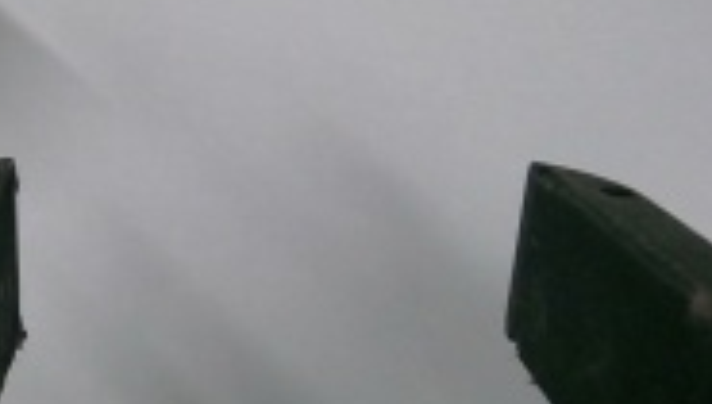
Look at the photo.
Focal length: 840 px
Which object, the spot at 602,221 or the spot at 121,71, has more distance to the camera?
The spot at 121,71 is farther.

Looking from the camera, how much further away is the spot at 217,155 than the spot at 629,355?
About 92 millimeters.

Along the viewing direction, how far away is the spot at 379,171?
It's roughly 183 millimeters from the lens.

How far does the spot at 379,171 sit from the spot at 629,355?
101 millimeters or so.

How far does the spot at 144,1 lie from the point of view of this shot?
That's 190 millimeters.

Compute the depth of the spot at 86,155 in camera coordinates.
Maybe 174 millimeters.

